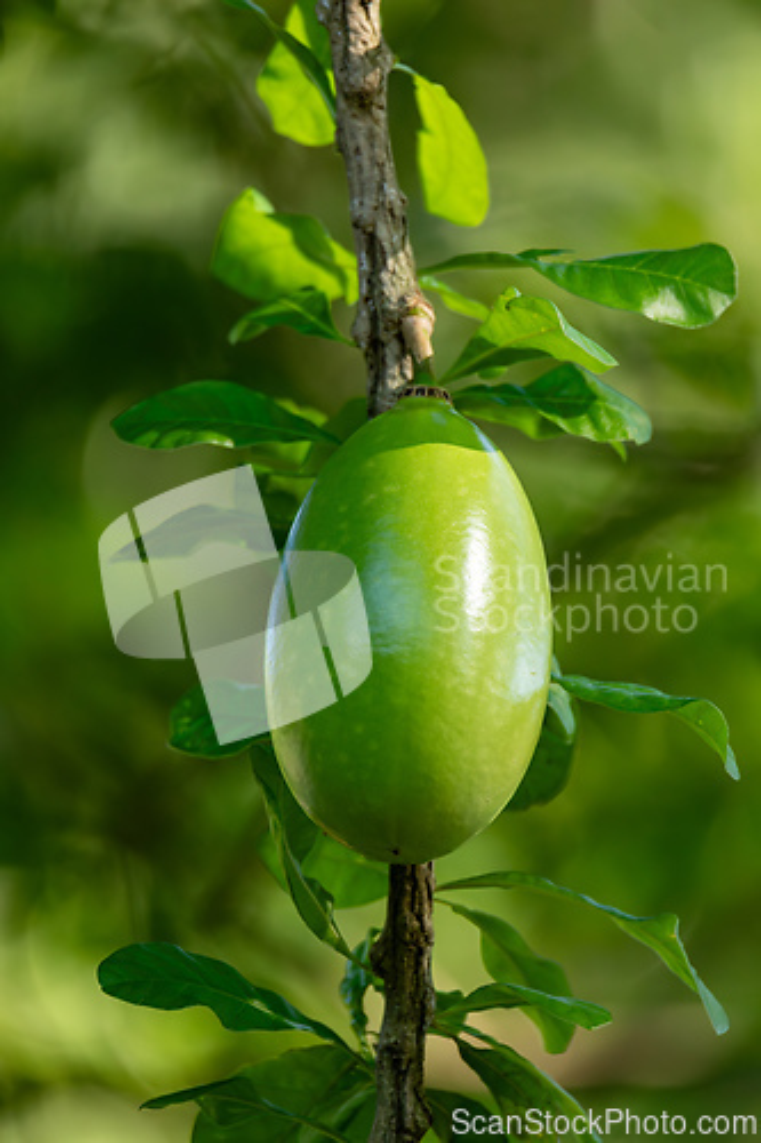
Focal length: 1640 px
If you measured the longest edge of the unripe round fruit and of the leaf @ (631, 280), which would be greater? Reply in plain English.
In the comparison of the unripe round fruit and the leaf @ (631, 280), the larger is the unripe round fruit.

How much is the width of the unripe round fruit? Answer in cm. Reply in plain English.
A grasp on the unripe round fruit requires a jaw opening of about 9.0 cm.

